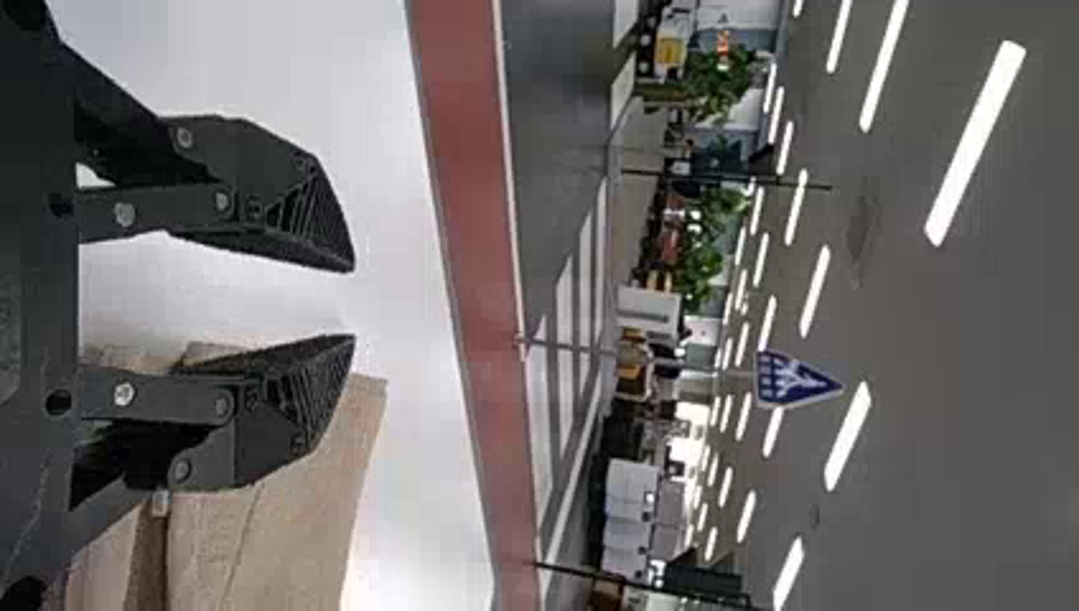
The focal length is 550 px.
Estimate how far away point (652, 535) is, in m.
9.224
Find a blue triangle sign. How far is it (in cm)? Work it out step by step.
Position in the image: (797, 380)
Edges: (757, 379), (830, 379)
Apparent size = 830 − 757 = 73 px
True size ≈ 41.4 cm
Depth = focal length × true size ÷ apparent size = 550 × 41.4 ÷ 73 = 311.9 cm
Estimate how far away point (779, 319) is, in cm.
865.5
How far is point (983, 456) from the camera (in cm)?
302.4
